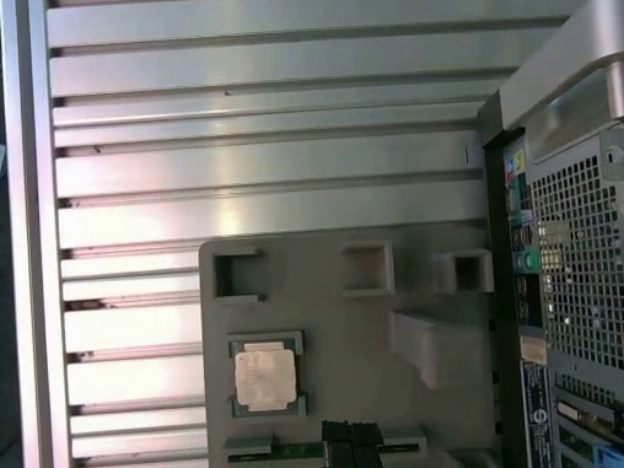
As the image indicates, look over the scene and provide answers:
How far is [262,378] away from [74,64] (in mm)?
284

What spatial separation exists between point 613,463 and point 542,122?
0.201 metres

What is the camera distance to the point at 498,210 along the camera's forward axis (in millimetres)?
360

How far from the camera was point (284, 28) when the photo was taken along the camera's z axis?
39.2 cm

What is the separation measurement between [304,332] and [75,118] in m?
0.243

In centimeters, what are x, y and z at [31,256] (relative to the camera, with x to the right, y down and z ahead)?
(-21.6, 1.7, 37.5)

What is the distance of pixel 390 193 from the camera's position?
0.380 metres

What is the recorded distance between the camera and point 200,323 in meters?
0.369

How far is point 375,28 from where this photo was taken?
0.392m

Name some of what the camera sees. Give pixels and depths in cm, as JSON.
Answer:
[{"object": "cpu", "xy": [267, 376], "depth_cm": 34.6}]

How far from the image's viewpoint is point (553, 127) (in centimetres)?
29.4

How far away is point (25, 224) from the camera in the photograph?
0.375 meters

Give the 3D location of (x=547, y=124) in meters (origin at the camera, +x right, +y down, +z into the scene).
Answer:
(0.147, -0.068, 0.302)

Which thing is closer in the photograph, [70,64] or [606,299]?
[606,299]

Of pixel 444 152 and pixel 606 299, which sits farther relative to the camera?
pixel 444 152

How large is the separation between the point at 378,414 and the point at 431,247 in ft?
0.436

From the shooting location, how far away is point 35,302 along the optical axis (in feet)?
1.221
